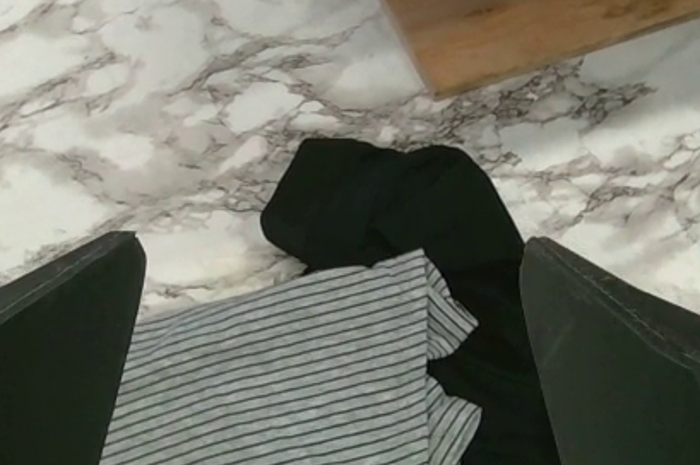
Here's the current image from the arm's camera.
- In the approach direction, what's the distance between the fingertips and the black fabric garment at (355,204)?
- 17.5 cm
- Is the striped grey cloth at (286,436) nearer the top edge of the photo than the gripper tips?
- No
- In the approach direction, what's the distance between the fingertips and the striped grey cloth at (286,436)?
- 3.8 cm
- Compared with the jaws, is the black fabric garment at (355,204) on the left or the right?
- Right
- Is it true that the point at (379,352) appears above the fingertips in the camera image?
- No
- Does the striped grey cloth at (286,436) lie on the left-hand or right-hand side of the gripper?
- Left
